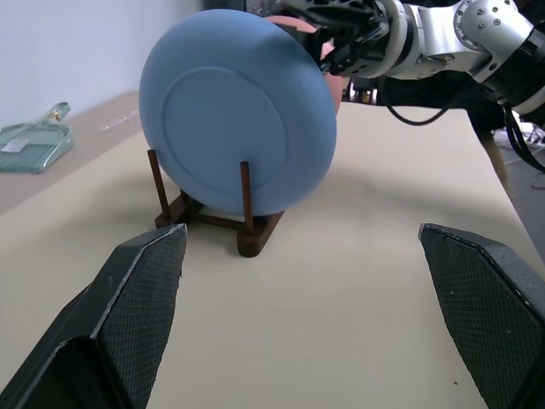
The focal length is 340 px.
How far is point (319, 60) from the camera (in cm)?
28.7
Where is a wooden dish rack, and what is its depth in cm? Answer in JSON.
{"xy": [248, 223], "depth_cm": 30.1}
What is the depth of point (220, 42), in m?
0.23
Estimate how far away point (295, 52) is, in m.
0.23
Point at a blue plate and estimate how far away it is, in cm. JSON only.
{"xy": [239, 112], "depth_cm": 24.6}
